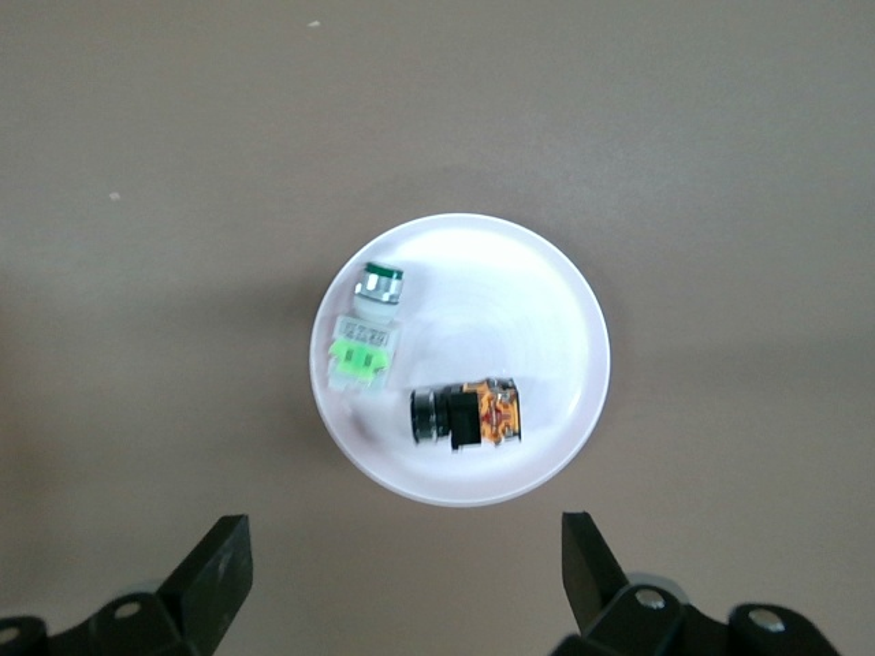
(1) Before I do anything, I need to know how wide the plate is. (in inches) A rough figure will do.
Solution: 7 in
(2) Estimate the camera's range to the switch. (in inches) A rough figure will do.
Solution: 13 in
